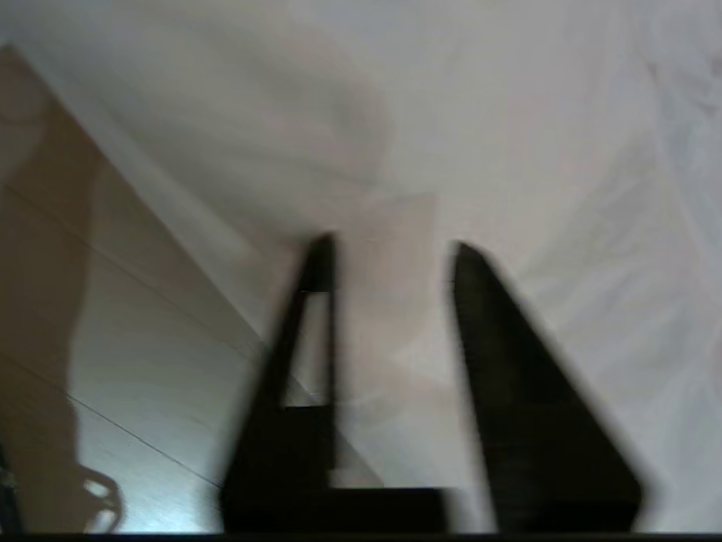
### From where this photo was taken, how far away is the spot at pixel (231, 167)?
roughly 29.8 cm

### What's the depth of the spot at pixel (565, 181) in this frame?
roughly 34.1 cm

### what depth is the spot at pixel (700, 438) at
roughly 37.8 cm

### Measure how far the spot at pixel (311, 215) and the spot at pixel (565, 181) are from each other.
roughly 17.6 cm

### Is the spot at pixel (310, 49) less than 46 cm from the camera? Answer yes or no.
yes

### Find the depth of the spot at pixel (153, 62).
roughly 26.6 cm

